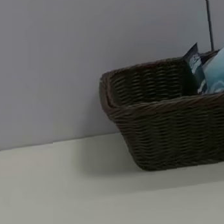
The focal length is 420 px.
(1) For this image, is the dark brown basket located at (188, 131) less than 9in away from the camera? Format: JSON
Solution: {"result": false}
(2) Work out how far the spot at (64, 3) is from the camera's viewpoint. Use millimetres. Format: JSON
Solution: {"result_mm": 640}
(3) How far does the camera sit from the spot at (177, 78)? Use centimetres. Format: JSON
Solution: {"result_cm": 66}
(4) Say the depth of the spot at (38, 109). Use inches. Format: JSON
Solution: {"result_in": 27}
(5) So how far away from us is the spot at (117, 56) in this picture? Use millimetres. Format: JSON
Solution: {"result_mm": 669}
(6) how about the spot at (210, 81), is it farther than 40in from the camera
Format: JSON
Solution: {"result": false}
